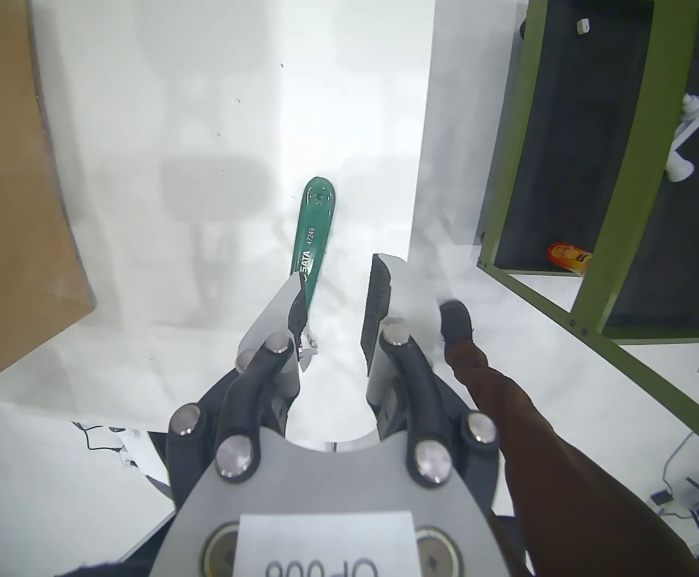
lens-to-wrench at (314, 229) distance (centimeters)	16.8
the spot at (176, 389) depth (from camera) (centimeters)	24.0
the spot at (122, 547) distance from lens (centimeters)	158.2
lens-to-spot at (452, 377) distance (centimeters)	95.3
the spot at (568, 112) z distance from camera (centimeters)	54.8
closer to viewer the spot at (493, 56) vs the spot at (345, 416)	spot at (345, 416)
